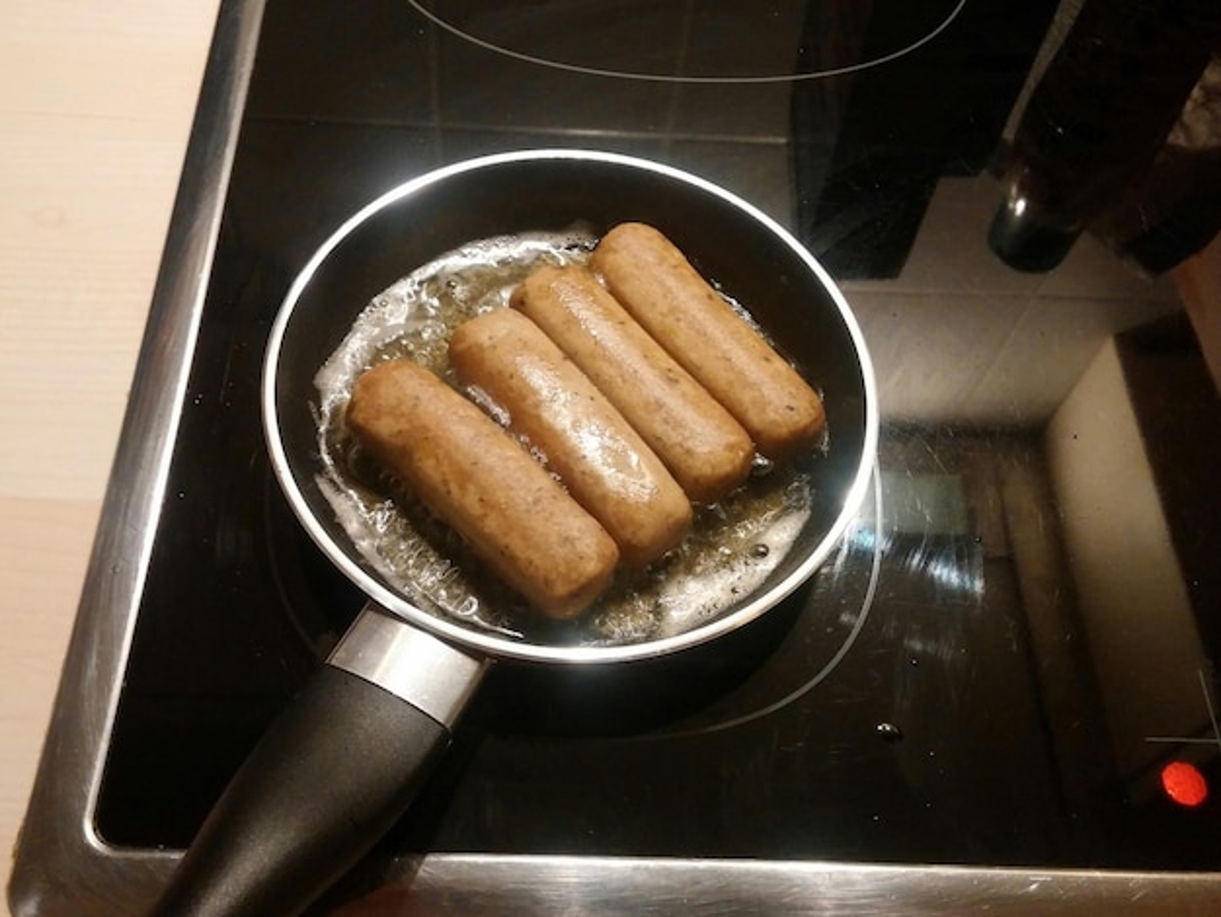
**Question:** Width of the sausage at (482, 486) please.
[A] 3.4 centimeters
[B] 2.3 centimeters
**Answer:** [A] 3.4 centimeters

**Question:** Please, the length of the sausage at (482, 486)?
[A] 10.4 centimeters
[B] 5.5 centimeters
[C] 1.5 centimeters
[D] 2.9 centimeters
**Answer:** [A] 10.4 centimeters

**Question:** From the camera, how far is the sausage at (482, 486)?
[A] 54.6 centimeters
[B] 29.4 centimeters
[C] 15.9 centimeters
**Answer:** [A] 54.6 centimeters

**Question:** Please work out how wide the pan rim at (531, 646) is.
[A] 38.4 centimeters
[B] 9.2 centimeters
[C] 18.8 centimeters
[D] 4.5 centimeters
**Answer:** [C] 18.8 centimeters

